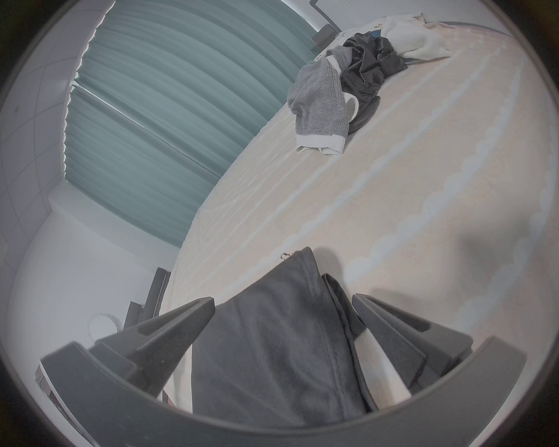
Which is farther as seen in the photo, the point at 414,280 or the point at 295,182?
the point at 295,182

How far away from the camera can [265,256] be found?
222 mm

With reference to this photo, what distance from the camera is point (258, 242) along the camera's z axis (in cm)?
25.7

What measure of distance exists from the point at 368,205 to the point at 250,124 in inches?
58.91

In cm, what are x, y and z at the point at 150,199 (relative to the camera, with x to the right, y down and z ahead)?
(-172.5, -32.8, 163.6)

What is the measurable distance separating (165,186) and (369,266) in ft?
6.996

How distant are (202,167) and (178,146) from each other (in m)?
0.343

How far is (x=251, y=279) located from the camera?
0.221 meters

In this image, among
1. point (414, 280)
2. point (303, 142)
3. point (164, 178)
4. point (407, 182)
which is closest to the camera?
point (414, 280)

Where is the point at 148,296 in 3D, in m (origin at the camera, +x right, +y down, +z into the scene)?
(-1.862, 1.025, 1.599)

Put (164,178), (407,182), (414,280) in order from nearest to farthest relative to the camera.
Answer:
(414,280) → (407,182) → (164,178)

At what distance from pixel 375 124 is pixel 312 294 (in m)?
0.241

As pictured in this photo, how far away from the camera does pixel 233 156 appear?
1468mm

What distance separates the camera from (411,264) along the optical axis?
0.085m

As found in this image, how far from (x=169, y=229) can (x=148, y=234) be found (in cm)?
45.5

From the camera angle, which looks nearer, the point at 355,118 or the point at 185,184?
the point at 355,118

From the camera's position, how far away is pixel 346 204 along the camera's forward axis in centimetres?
15.8

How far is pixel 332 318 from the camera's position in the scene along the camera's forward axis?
3.98 inches

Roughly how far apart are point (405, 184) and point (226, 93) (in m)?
1.553

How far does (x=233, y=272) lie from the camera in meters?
0.275

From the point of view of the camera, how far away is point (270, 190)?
0.321m

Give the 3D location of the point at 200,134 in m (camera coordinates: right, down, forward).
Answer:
(-0.777, -0.880, 1.248)
